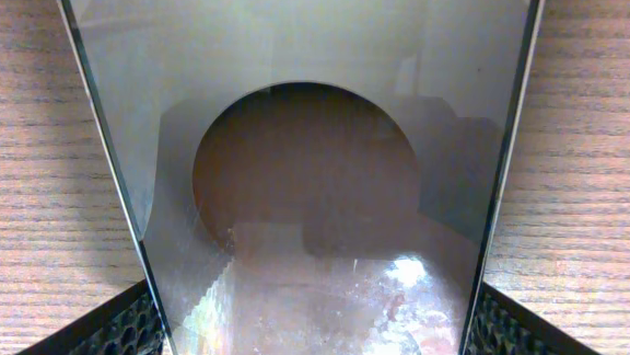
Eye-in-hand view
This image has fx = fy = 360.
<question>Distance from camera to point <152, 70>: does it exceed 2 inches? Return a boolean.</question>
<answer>true</answer>
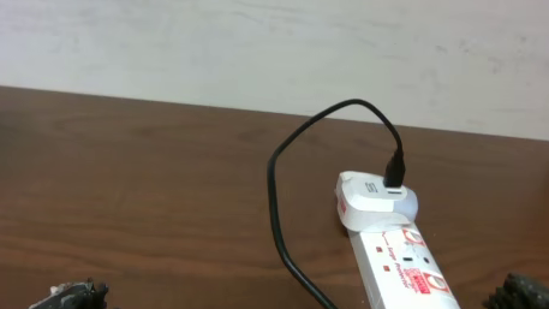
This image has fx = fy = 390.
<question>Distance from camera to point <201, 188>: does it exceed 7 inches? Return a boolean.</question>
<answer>true</answer>
